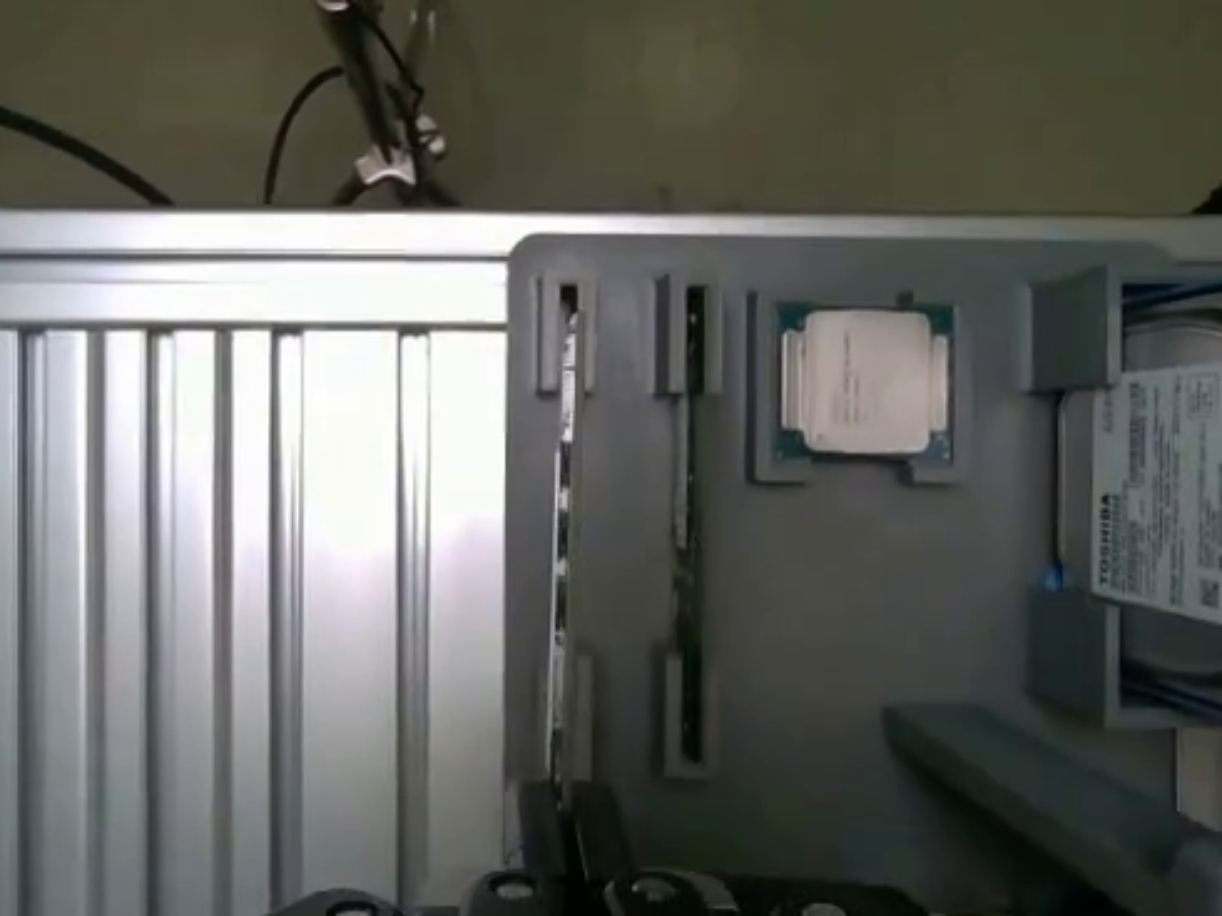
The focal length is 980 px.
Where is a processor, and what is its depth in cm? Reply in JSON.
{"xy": [862, 379], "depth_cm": 28.6}
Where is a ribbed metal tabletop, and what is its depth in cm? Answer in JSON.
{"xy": [215, 581], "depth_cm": 30.6}
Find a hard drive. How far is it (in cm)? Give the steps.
Position in the image: (1198, 506)
Edges: (1169, 314), (1169, 680)
Apparent size = 680 − 314 = 366 px
Real size ≈ 9.3 cm
Depth = focal length × real size / apparent size = 980 × 9.3 / 366 = 24.9 cm
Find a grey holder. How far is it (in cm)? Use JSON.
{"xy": [810, 635], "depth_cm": 29.9}
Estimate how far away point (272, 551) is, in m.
0.31
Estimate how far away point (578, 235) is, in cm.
29.9
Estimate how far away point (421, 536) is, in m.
0.31
